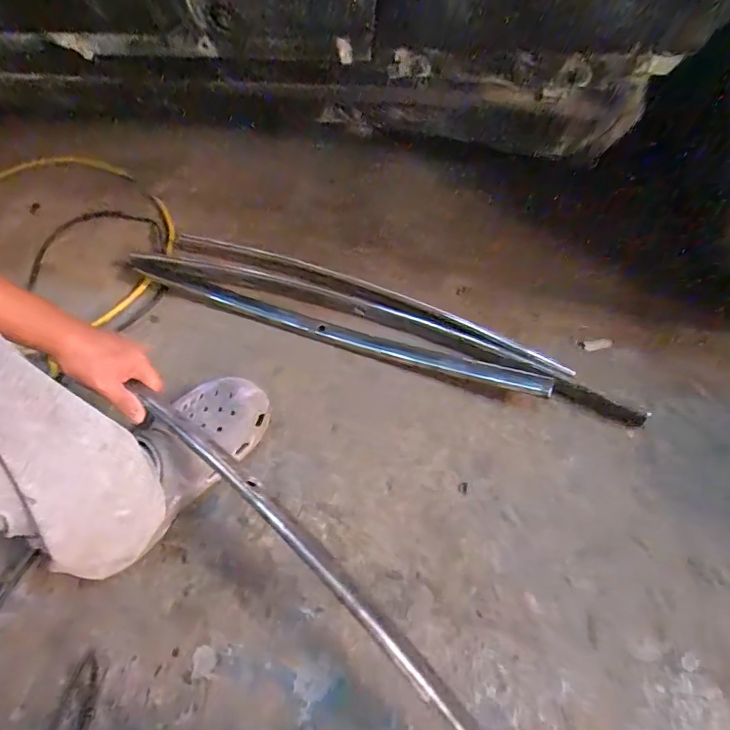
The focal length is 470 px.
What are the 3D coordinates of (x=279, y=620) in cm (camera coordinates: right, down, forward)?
(-9.6, 28.8, 52.9)

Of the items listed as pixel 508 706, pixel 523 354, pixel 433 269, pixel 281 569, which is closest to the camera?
pixel 508 706

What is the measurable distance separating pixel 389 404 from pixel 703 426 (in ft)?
1.313

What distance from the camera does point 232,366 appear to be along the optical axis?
726mm

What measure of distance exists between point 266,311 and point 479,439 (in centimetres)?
38.1

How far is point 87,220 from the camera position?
0.924 metres

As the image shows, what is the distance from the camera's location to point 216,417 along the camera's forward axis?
60.0 centimetres

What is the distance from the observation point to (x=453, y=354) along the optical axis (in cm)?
65.8

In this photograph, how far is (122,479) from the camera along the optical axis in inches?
17.68

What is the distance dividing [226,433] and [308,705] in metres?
0.311

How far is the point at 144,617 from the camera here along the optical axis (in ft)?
1.766

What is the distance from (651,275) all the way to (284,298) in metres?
0.520

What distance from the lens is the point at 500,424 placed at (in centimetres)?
62.1

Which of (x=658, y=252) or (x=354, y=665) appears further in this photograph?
(x=658, y=252)

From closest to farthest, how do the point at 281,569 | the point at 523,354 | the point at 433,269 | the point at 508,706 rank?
the point at 508,706 < the point at 281,569 < the point at 523,354 < the point at 433,269

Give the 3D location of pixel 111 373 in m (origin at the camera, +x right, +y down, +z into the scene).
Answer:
(-0.281, 0.010, 0.519)

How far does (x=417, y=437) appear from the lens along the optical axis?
0.632 m

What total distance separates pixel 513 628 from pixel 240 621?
0.302 meters

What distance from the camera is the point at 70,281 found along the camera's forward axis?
945mm

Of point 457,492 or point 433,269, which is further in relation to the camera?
point 433,269

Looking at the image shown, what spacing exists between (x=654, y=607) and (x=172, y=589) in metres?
0.544

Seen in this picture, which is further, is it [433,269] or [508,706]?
[433,269]

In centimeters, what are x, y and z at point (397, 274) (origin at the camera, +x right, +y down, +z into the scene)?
(5.6, -15.5, 80.1)
